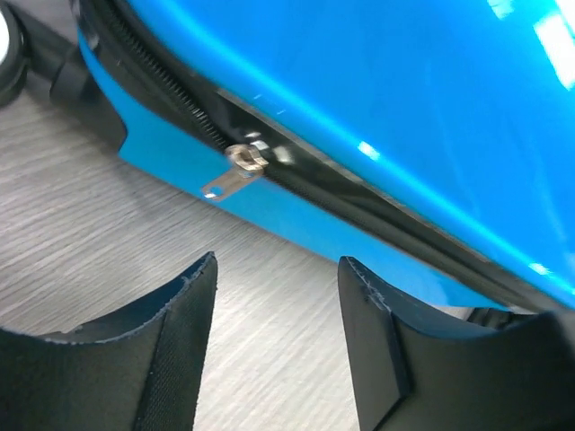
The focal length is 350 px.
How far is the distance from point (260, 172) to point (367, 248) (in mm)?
106

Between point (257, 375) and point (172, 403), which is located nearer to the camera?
point (172, 403)

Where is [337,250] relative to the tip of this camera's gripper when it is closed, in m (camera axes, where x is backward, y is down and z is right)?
(-0.100, 0.005, 0.038)

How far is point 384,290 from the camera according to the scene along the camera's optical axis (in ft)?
0.337

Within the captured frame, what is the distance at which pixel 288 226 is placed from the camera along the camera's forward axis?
234 mm

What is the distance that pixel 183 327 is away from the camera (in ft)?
0.312

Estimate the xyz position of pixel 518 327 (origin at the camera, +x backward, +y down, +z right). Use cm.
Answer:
(-4.3, 1.4, 2.8)

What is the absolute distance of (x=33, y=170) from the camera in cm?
19.7

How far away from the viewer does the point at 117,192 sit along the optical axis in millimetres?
221

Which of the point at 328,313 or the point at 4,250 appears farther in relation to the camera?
the point at 328,313

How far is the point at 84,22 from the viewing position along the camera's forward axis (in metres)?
0.126

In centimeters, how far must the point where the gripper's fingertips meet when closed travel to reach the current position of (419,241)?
8.1

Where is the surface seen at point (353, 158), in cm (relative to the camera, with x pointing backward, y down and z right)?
(-14.1, -2.4, 2.6)

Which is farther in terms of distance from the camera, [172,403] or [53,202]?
[53,202]

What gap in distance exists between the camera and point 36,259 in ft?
0.624

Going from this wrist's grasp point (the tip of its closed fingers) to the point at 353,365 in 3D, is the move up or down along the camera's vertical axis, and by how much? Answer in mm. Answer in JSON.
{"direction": "down", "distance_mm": 33}

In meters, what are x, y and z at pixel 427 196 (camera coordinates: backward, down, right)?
(-0.157, -0.009, 0.062)

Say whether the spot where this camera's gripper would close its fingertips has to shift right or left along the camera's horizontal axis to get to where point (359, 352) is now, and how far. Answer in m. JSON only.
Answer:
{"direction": "right", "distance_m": 0.026}

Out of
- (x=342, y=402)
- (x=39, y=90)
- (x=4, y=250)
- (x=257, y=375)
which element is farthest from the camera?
(x=342, y=402)

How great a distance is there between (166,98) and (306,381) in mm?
232

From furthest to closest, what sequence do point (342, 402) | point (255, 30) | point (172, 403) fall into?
point (342, 402) → point (255, 30) → point (172, 403)

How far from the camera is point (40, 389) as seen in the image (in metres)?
0.043

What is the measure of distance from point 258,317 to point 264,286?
0.023 meters

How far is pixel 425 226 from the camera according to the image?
0.562 ft

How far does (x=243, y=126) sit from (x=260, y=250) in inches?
5.94

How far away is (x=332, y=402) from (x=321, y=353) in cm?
4.1

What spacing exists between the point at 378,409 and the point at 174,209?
18.8 centimetres
